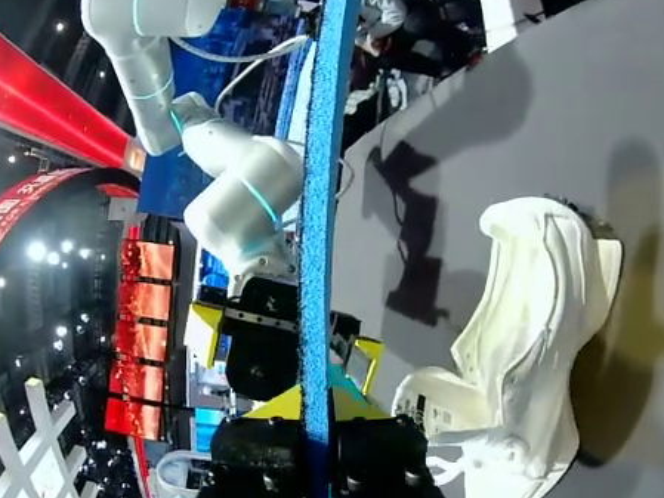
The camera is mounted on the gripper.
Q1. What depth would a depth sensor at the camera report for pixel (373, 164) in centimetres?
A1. I'd say 74 cm.

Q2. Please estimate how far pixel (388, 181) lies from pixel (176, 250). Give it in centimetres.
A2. Approximately 635 cm.

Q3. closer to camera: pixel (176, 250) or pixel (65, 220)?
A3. Pixel (65, 220) is closest.

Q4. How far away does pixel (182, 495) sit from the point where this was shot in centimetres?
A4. About 362 cm.

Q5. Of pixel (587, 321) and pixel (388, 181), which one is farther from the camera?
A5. That's pixel (388, 181).

